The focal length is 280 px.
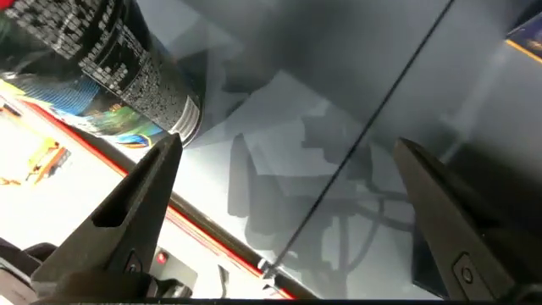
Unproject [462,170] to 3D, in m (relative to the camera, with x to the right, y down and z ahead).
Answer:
(0.150, 0.016, 0.216)

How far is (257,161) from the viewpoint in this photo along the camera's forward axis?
211 mm

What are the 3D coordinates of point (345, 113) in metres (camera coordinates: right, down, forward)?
(0.060, -0.029, 0.221)

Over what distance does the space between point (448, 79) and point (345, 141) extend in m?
0.105

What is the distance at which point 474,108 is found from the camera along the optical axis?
22.7 cm

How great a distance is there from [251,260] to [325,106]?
129 mm

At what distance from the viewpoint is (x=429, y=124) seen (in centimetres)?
22.2

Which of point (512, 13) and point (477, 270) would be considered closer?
point (477, 270)

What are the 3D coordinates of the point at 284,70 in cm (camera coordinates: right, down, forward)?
(1.2, -6.4, 22.6)

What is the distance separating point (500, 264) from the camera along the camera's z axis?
0.064m

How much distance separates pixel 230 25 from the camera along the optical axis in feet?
0.762

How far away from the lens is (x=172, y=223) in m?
0.206

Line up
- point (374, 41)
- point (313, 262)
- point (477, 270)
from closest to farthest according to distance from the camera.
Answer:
point (477, 270) → point (313, 262) → point (374, 41)

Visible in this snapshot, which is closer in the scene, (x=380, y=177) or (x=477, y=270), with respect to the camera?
(x=477, y=270)

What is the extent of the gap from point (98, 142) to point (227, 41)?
0.422ft

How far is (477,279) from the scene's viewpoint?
0.072m

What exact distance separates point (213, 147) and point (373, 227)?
13.3cm

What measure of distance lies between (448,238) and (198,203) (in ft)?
0.527

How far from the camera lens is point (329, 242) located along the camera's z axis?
7.90 inches

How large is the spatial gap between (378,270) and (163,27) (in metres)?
0.252

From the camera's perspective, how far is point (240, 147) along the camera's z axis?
0.696 ft

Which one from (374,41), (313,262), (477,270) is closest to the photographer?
(477,270)
